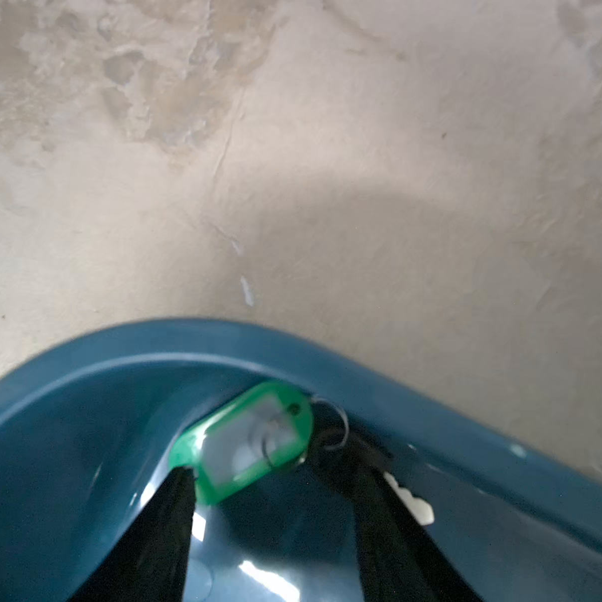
Question: From the wrist cam's point of view, where is the green tag located at (257, 433) relative to the gripper's aim, horizontally and vertically? A rough figure will do. Answer in a sentence.
Answer: That's 5 mm left and 8 mm up.

Question: How far does the hand have to reach forward to get level with the green tag located at (257, 433)? A rough figure will do. Tell me briefly.
Answer: Approx. 12 mm.

